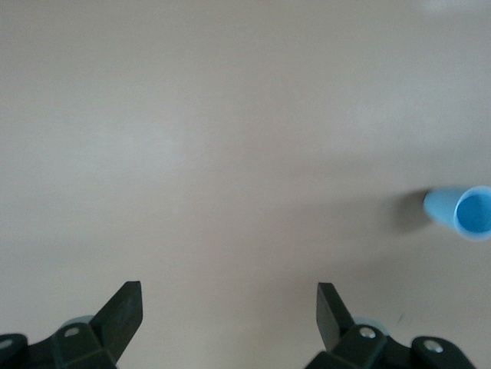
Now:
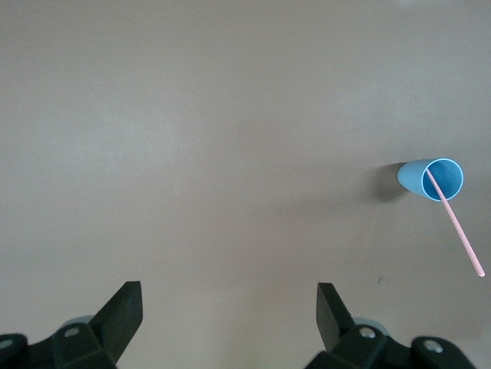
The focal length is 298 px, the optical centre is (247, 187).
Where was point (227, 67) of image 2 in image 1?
[236, 75]
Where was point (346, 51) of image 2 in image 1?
[370, 61]
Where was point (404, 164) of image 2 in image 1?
[432, 190]
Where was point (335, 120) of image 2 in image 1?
[355, 138]
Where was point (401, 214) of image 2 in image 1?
[426, 247]
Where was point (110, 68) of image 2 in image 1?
[107, 71]
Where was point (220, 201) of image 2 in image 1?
[222, 223]
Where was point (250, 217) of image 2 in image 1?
[255, 242]
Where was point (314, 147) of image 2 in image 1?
[330, 168]
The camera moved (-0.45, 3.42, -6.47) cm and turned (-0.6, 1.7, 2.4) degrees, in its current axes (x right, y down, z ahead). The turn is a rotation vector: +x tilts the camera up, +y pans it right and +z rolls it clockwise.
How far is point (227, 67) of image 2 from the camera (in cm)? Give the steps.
In image 1: (236, 75)
Lens distortion: small
With the camera's turn undone = (236, 75) rotated by (0.6, -1.7, -2.4) degrees = (222, 72)
Shift in x = 222 - 227 = -5 px, too small to triangulate
Estimated depth: about 58.3 cm
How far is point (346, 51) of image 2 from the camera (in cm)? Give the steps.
In image 1: (370, 61)
Lens distortion: small
With the camera's turn undone = (370, 61) rotated by (0.6, -1.7, -2.4) degrees = (355, 54)
Shift in x = 355 - 346 = 9 px, too small to triangulate
Estimated depth: about 58.8 cm
